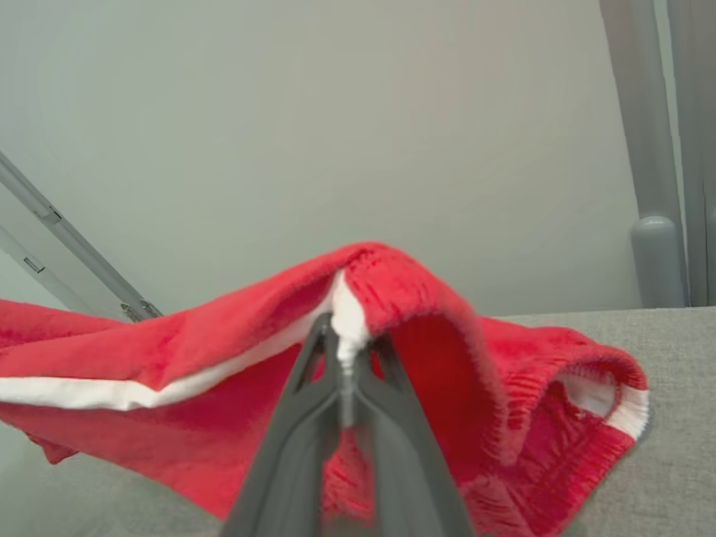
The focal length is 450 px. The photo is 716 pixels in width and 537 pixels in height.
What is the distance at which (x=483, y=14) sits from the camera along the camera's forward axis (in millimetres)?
395

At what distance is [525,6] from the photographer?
381mm

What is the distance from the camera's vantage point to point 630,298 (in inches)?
20.20

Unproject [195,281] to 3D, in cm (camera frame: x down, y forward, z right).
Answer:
(2.5, 82.3, -29.6)

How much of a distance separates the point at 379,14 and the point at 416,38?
0.040m

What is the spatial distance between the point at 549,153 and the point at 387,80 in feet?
0.561

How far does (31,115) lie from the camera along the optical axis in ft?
2.274

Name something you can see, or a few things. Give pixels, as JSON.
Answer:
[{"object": "garment", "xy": [112, 365]}]

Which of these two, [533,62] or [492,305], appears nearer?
[533,62]

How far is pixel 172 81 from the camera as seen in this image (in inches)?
21.83

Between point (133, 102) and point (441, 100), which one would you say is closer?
point (441, 100)

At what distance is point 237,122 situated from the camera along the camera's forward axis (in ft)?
1.833

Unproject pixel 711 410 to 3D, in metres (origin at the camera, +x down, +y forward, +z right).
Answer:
(0.061, 0.197, 0.152)

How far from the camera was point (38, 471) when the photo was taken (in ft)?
1.262

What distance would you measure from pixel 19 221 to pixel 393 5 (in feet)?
2.663

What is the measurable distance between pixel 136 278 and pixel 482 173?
0.709m

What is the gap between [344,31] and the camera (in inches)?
17.50

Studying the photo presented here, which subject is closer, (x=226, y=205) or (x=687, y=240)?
(x=687, y=240)
